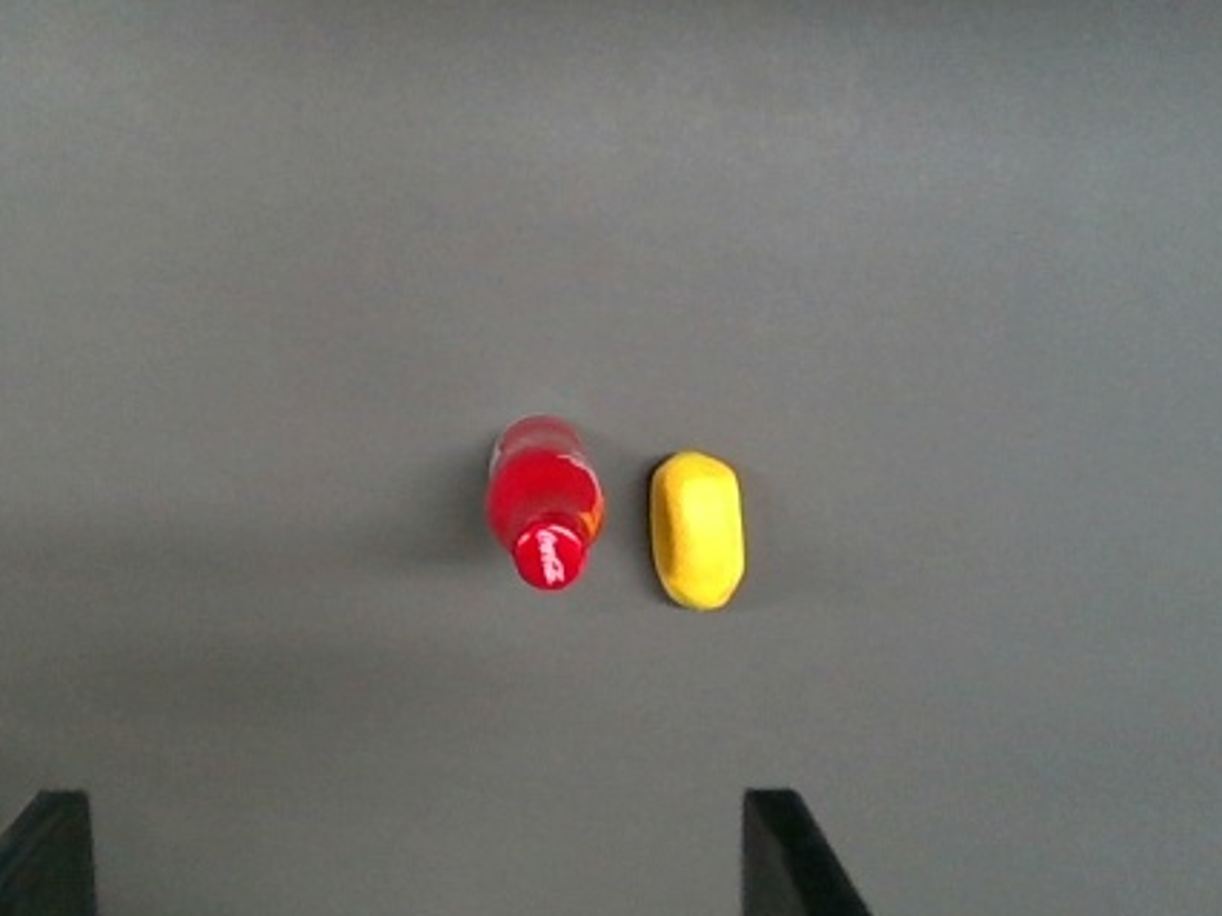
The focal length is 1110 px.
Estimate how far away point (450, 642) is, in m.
0.611
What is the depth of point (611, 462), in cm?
59.3
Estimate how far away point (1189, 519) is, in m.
0.591
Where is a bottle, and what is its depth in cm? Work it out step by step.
Pixel: (548, 505)
Opposite edges: (487, 502), (602, 502)
Size in the image = 602 - 487 = 115 px
Actual size ≈ 4.8 cm
Distance from the camera = focal length · actual size / size in the image = 1110 · 4.8 / 115 = 46.3 cm
